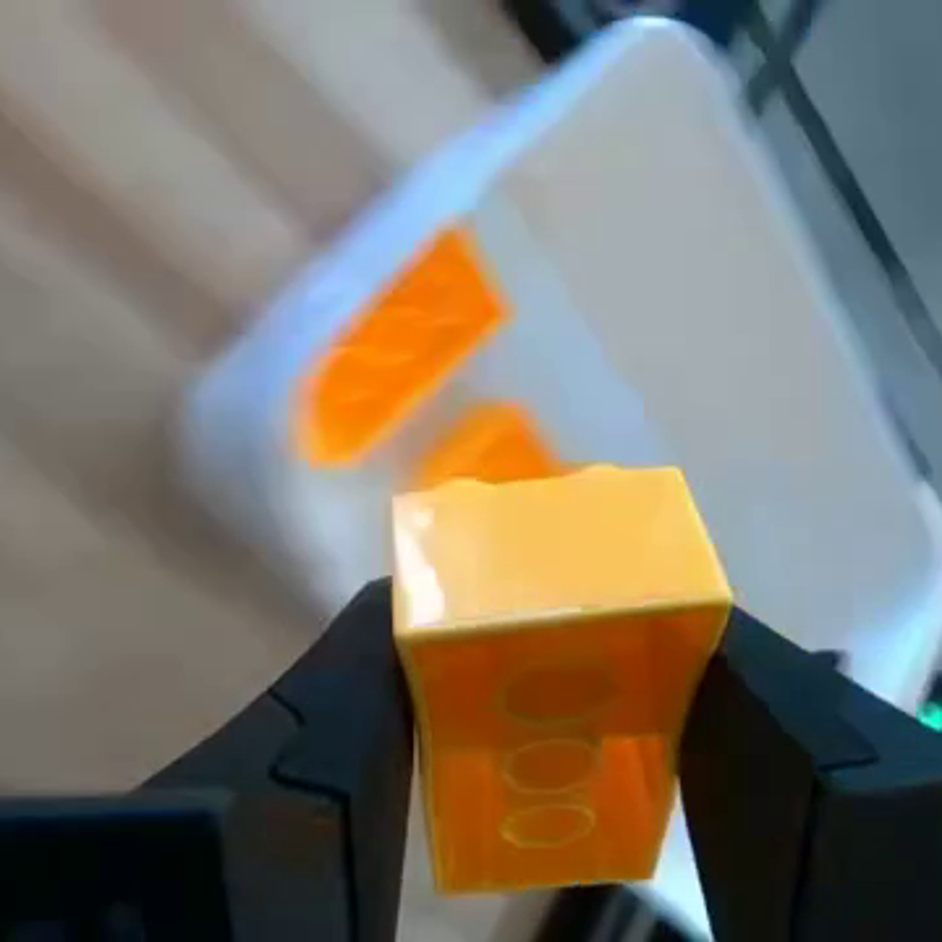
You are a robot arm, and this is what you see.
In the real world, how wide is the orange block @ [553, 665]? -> 2.9 cm
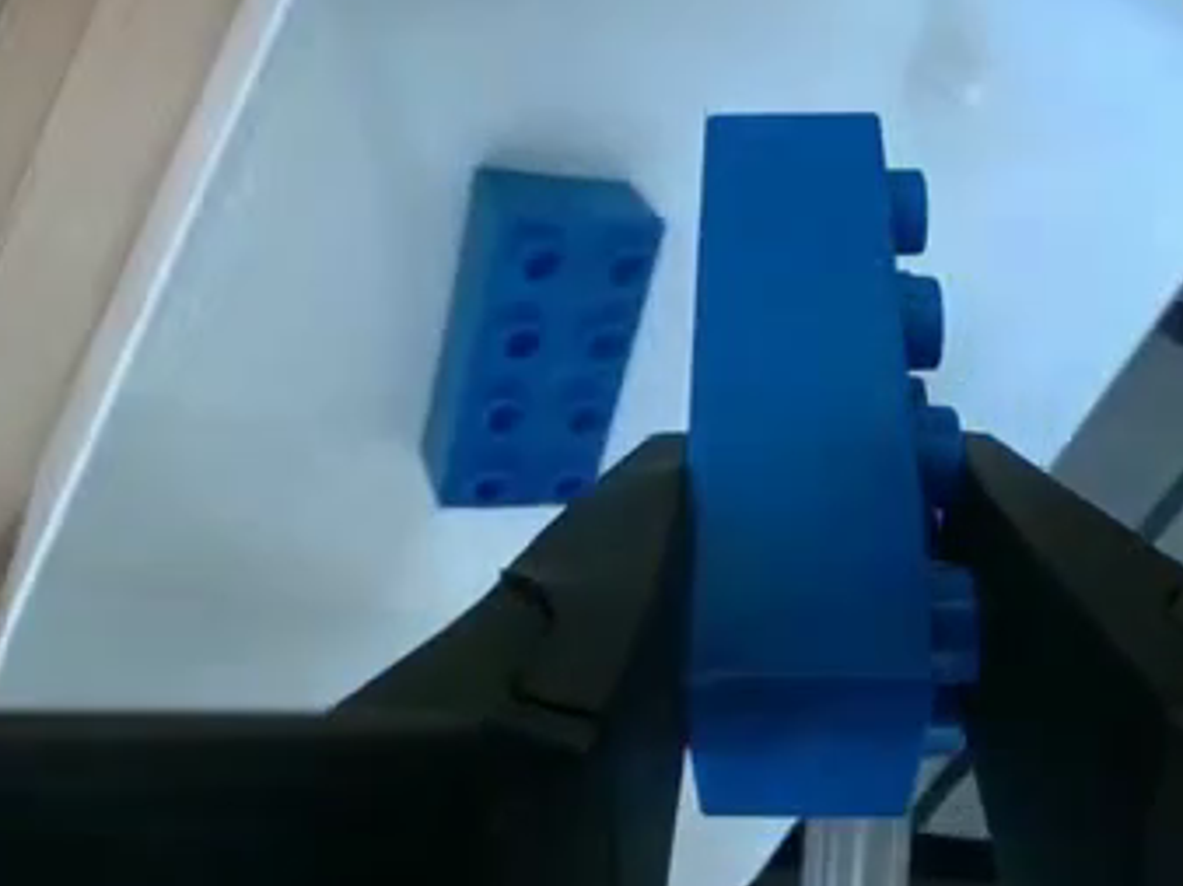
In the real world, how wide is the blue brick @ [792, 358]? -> 2.3 cm
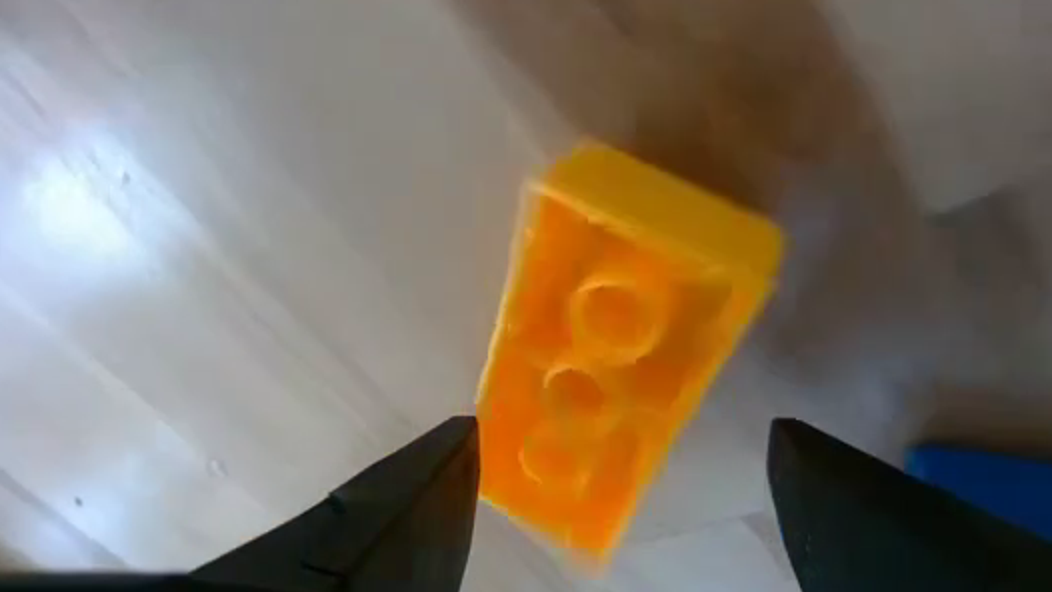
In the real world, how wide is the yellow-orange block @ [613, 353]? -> 3.1 cm
